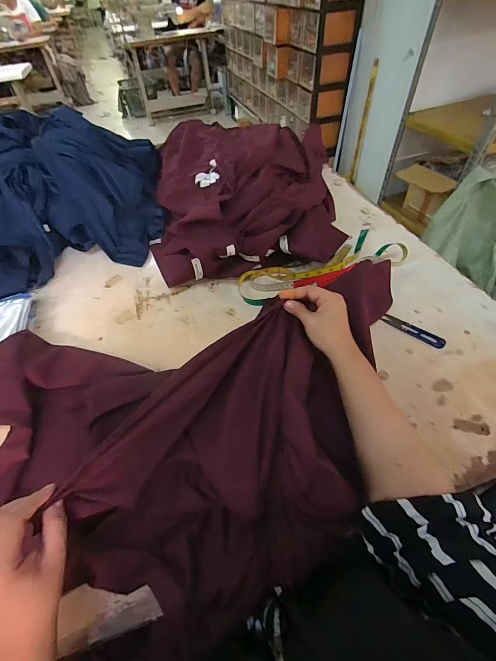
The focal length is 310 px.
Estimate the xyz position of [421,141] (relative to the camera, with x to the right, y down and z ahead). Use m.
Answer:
(0.863, -0.944, 1.532)

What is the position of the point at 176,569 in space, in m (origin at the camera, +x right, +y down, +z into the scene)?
(-0.075, 0.252, 0.325)

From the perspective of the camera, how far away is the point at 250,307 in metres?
0.58

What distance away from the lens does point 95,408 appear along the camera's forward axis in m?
0.44

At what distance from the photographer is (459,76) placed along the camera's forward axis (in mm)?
1252

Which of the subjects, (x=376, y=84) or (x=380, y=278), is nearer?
(x=380, y=278)

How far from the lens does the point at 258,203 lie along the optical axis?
1.965 feet

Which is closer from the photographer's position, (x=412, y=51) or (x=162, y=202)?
(x=162, y=202)

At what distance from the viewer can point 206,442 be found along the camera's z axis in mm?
353

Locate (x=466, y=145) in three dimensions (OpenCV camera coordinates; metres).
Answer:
(0.960, -0.812, 1.348)

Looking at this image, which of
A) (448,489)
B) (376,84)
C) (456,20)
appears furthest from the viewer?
(376,84)

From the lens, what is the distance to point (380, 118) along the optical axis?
170.1cm

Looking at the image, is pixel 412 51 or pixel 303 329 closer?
pixel 303 329

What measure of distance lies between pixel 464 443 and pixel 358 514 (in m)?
0.18

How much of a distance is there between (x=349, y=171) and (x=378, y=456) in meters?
2.17

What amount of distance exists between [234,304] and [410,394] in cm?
33.3

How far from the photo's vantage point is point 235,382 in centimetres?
37.4

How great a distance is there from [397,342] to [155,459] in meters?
0.41

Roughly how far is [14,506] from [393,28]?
2200 millimetres

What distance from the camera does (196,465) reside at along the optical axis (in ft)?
1.16

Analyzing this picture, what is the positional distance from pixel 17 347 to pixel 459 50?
1816 mm

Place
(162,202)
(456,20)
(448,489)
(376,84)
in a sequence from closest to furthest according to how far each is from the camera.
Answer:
(448,489) < (162,202) < (456,20) < (376,84)

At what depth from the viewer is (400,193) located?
1742 millimetres
